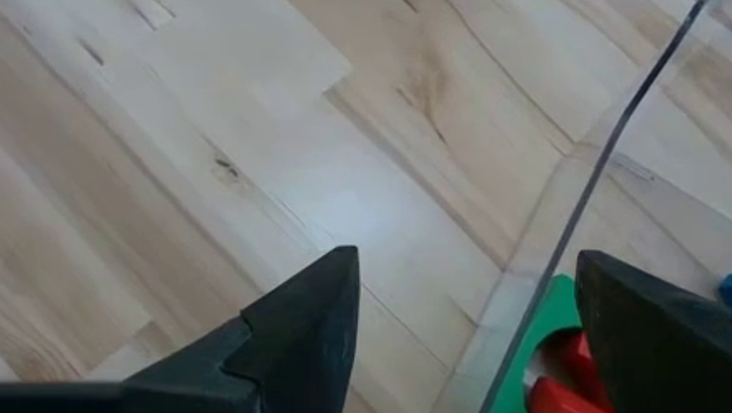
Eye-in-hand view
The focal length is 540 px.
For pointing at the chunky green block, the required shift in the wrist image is down.
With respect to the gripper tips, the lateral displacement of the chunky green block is 1.5 inches right.
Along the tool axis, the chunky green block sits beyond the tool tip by 2.8 inches.
